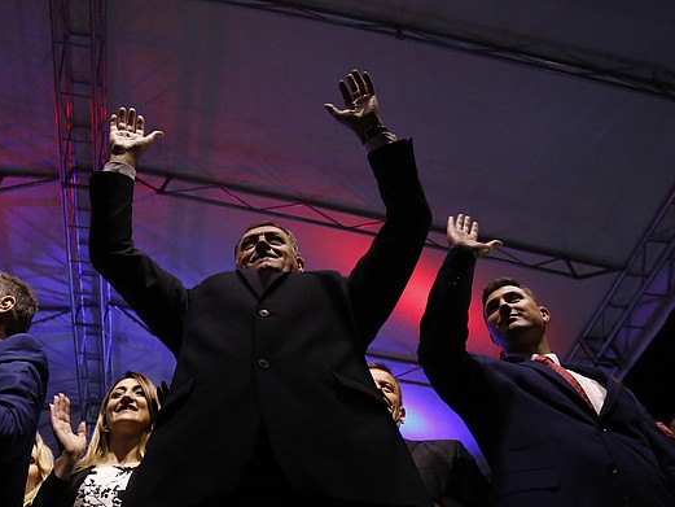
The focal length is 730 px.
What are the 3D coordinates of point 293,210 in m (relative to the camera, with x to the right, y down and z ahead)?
(-0.42, -0.40, 6.90)

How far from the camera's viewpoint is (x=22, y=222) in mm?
7087

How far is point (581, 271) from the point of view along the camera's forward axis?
702 centimetres

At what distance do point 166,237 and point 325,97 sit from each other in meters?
2.43

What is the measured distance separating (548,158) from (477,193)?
67cm

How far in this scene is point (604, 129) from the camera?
19.2 ft

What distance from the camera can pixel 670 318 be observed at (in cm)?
735

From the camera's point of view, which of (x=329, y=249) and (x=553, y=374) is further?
(x=329, y=249)

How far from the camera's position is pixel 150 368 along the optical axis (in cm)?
942

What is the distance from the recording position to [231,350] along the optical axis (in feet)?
5.09

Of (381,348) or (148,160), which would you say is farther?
(381,348)

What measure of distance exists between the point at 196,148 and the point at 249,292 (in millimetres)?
4933

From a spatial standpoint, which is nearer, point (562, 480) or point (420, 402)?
point (562, 480)

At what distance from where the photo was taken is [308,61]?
18.6 feet

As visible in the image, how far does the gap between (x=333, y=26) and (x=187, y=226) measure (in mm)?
2648

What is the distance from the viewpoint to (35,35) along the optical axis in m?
5.51

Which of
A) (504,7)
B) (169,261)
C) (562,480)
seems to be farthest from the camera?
(169,261)

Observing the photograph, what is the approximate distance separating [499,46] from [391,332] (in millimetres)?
3489

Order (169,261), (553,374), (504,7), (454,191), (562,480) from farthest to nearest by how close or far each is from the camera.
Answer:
(169,261) > (454,191) > (504,7) > (553,374) > (562,480)

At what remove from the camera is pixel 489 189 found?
6.38 metres

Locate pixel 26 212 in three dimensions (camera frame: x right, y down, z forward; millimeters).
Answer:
(-3039, -406, 6978)

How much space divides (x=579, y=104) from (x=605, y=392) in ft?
13.2

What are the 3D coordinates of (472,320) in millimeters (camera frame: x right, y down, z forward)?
(1340, 675, 7292)
